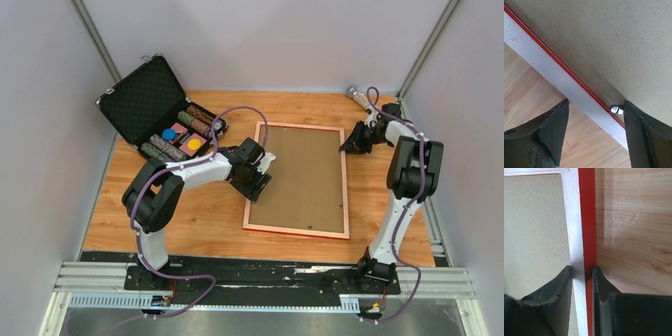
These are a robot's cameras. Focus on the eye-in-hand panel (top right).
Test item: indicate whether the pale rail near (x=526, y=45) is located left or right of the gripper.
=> left
